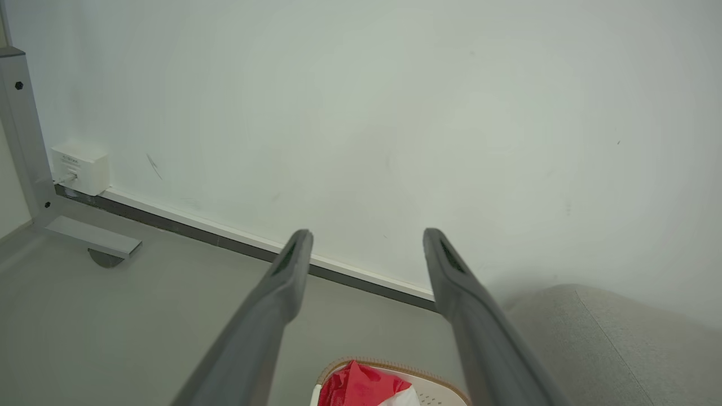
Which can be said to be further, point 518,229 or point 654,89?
point 518,229

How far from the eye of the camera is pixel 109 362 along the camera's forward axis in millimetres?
439

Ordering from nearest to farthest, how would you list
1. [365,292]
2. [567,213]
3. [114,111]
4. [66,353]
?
[66,353] < [114,111] < [567,213] < [365,292]

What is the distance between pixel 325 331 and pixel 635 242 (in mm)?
801

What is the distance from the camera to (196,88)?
1.652 feet

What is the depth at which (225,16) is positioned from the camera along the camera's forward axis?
17.35 inches

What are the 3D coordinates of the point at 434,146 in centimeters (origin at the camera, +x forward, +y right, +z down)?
(55.1, 14.5, -13.9)

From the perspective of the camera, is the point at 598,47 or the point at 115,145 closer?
the point at 598,47

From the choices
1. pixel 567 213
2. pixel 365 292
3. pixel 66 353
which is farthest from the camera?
pixel 365 292

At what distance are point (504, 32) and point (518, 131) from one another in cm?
17.7

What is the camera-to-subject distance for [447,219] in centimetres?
64.8

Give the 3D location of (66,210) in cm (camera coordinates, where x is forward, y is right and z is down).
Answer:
(60.4, -69.0, -1.3)

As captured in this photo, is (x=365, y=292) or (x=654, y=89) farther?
(x=365, y=292)

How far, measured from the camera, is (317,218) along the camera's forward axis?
657 millimetres

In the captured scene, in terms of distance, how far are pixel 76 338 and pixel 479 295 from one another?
0.67m

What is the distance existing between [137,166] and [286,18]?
0.46 meters

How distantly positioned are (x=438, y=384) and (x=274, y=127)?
571 millimetres

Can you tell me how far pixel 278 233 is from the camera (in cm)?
68.7

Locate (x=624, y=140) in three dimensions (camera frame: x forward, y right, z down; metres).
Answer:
(0.527, 0.528, -0.152)

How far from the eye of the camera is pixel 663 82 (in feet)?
1.53

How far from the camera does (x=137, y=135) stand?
0.56 meters

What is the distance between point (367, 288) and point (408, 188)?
331mm

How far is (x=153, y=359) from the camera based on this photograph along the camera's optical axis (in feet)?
1.54
